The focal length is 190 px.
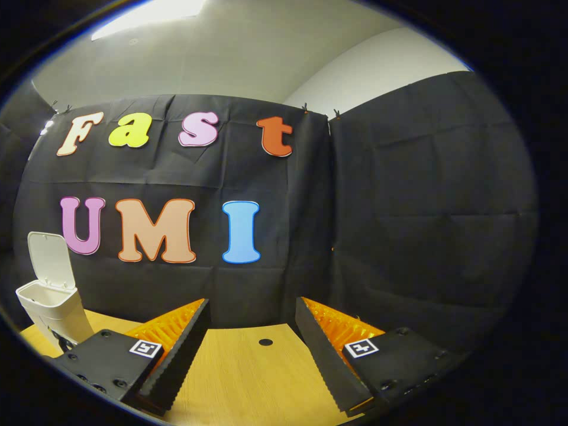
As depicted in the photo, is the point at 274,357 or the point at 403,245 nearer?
the point at 274,357

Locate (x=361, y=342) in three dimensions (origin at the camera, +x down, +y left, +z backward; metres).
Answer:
(0.067, -0.042, -0.068)

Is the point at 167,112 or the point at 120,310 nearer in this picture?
the point at 120,310

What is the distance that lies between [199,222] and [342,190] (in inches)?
27.12

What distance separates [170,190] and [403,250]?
942 millimetres

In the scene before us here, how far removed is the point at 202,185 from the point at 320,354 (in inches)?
30.55

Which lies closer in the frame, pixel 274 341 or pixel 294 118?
pixel 274 341

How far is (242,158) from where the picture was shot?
81.7 centimetres

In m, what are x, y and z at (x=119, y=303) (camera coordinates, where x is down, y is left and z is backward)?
(0.437, 0.700, -0.526)

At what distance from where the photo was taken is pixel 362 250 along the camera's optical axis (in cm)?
79.0

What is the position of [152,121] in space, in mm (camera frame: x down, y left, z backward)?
(-539, 603, -693)

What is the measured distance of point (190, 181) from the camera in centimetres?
72.3

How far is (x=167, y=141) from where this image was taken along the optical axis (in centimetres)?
71.5

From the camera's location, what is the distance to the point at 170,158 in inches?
28.01

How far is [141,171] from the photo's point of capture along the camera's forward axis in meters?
0.652

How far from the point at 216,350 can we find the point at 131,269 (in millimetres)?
507

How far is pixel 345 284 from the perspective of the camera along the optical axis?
0.835m

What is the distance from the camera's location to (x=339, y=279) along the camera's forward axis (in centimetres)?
87.2

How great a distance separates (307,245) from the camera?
34.57 inches

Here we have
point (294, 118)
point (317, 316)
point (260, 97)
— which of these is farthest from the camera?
point (260, 97)

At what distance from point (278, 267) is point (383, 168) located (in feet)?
2.150

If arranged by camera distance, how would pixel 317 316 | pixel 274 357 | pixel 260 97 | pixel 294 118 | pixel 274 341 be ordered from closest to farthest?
pixel 317 316, pixel 274 357, pixel 274 341, pixel 294 118, pixel 260 97

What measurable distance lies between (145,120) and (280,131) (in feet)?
2.250
